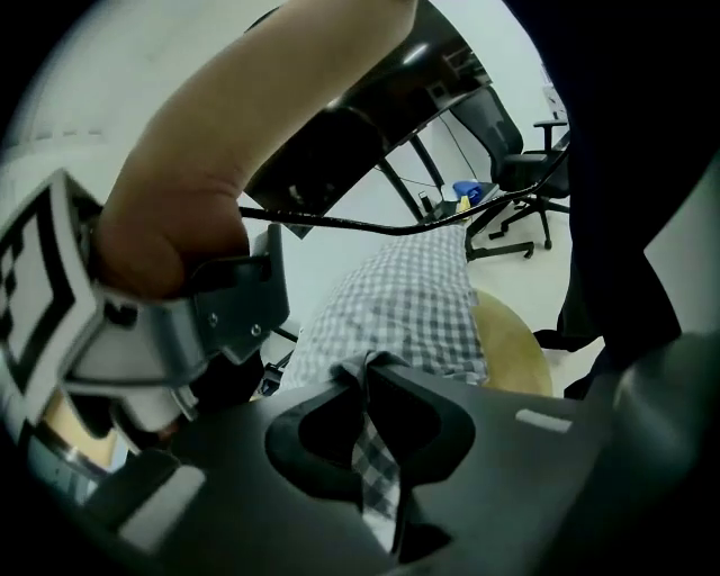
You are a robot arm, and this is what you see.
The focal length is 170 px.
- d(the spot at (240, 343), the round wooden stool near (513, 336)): 385 mm
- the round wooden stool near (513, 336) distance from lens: 244 mm
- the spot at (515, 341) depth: 237 mm
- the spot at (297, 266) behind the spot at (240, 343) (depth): 1063 mm
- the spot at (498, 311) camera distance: 288 mm
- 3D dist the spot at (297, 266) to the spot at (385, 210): 705 mm
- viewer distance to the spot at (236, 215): 78 mm
